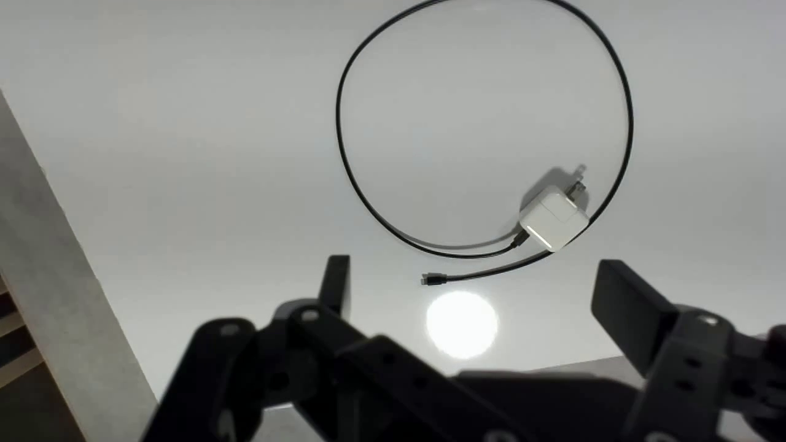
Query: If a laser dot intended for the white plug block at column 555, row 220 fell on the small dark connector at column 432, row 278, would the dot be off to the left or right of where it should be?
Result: left
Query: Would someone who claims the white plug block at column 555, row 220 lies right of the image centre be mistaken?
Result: no
